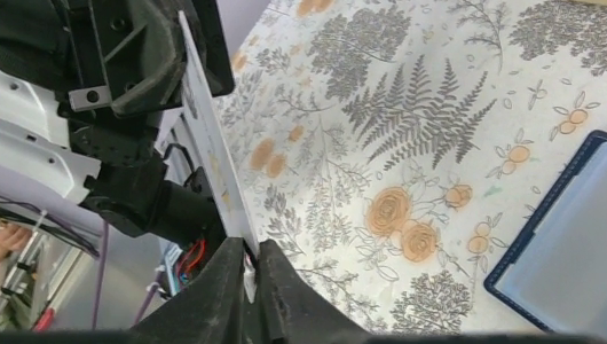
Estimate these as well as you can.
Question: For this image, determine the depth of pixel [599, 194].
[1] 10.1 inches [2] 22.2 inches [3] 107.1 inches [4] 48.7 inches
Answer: [1] 10.1 inches

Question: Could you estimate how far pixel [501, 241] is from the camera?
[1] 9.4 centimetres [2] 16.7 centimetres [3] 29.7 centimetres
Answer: [3] 29.7 centimetres

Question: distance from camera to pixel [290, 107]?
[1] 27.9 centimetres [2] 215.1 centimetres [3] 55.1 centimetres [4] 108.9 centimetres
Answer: [3] 55.1 centimetres

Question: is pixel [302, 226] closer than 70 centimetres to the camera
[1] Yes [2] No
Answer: [1] Yes

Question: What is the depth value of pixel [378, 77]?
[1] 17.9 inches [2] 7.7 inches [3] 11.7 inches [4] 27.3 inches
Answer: [1] 17.9 inches

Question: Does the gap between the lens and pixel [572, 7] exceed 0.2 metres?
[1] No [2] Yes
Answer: [2] Yes

